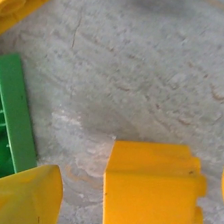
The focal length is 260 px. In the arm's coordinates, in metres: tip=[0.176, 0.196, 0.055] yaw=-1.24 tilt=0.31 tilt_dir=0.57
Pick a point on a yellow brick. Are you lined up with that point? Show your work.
Yellow brick: pixel (151, 192)
Where the gripper would land: (147, 133)
Gap right in the image: about 0.004 m
Gap up in the image: about -0.014 m
Image right, in the arm's axes = (cos(yaw), sin(yaw)) = (cos(-1.24), sin(-1.24)) = (0.325, -0.946)
Image up, in the arm's axes = (-sin(yaw), cos(yaw)) = (0.946, 0.325)
Move = gap right * image right + gap up * image up = 0.004 * (0.325, -0.946) + (-0.014) * (0.946, 0.325) = (-0.012, -0.008) m
Goal = tip + move = (0.176, 0.196) + (-0.012, -0.008) = (0.164, 0.188) m
Distance to move = sqrt((-0.012)^2 + (-0.008)^2) = 0.014 m
Lined up (within 0.02 m)? 0.014 < 0.02, so yes
